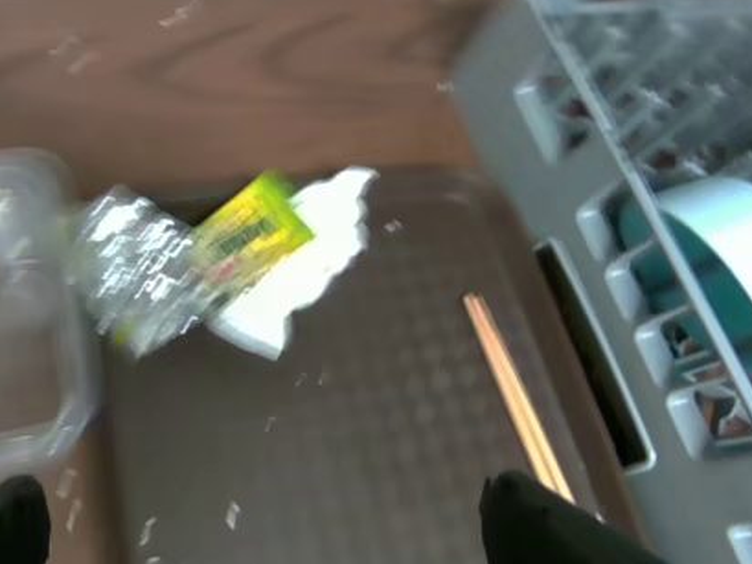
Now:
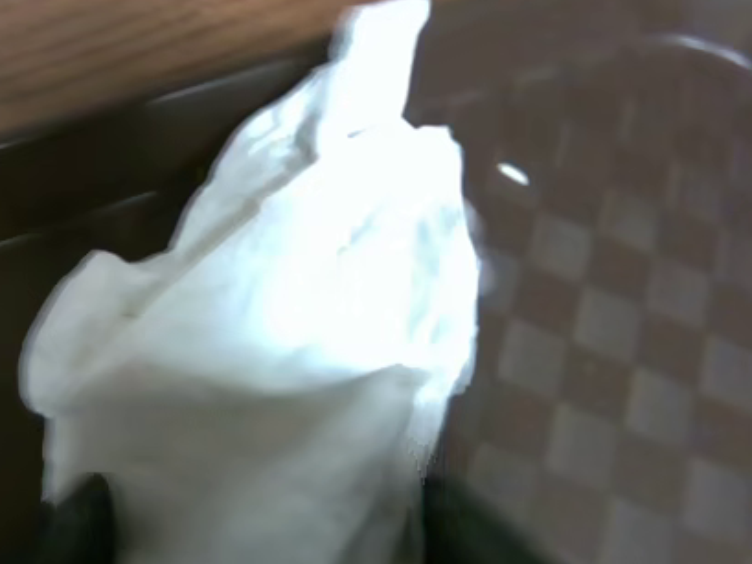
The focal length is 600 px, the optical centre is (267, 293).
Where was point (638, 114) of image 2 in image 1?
[436, 218]
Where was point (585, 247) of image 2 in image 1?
[408, 254]
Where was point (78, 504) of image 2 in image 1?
on the gripper
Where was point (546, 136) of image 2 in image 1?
[405, 219]
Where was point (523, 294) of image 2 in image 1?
[385, 263]
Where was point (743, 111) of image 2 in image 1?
[470, 224]
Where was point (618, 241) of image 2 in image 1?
[418, 255]
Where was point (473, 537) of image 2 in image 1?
on the gripper
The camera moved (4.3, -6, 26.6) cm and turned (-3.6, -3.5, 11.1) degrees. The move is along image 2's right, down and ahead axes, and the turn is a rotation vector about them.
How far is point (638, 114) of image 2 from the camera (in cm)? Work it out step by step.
Same point in image 1: (436, 218)
Lens distortion: small
Corrected for the turn = (436, 218) rotated by (3.6, 3.5, -11.1) degrees = (456, 142)
Parallax in x = 456 - 638 = -182 px
Pixels from centre = 456 - 267 = 189 px
Depth = (focal length * move right - pixels from centre * move ahead) / parallax = (600 * 4.3 - 189 * 26.6) / (-182) = (2580 - 5027.4) / (-182) = -2447.4 / (-182) = 13.4 cm
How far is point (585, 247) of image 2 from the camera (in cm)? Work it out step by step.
Same point in image 1: (408, 254)
Lens distortion: small
Corrected for the turn = (408, 254) rotated by (3.6, 3.5, -11.1) degrees = (434, 184)
Parallax in x = 434 - 585 = -151 px
Pixels from centre = 434 - 267 = 167 px
Depth = (focal length * move right - pixels from centre * move ahead) / parallax = (600 * 4.3 - 167 * 26.6) / (-151) = (2580 - 4442.2) / (-151) = -1862.2 / (-151) = 12.3 cm
